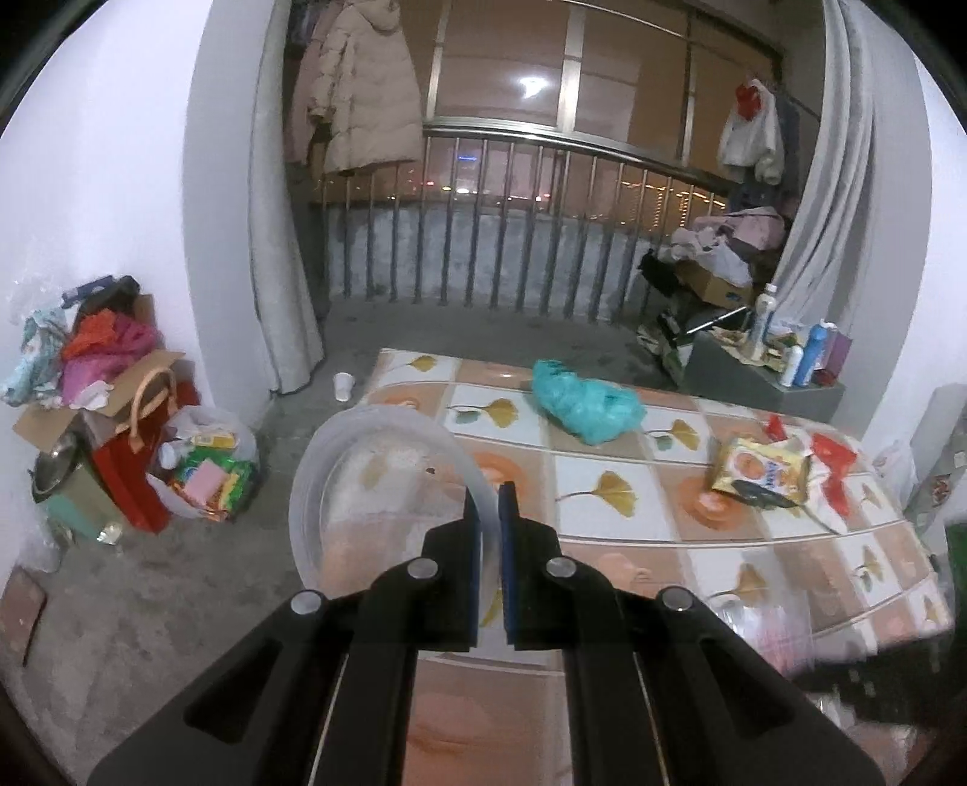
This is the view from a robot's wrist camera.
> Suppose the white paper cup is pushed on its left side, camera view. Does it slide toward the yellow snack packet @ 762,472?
yes
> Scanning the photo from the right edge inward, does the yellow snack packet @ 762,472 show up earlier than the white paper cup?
yes
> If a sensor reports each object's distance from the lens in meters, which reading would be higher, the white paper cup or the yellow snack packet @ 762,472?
the white paper cup
